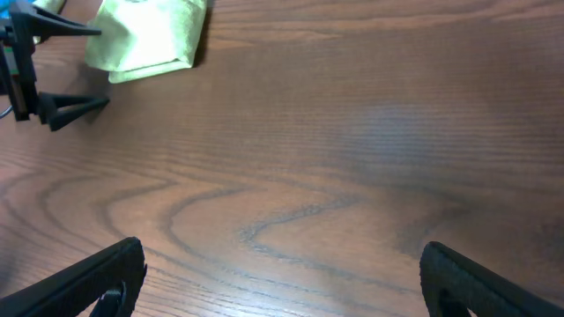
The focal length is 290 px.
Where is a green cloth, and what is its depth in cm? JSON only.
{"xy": [144, 47], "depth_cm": 35.9}
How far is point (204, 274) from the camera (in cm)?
26.9
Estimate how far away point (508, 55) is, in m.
0.25
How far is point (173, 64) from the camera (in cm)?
36.3
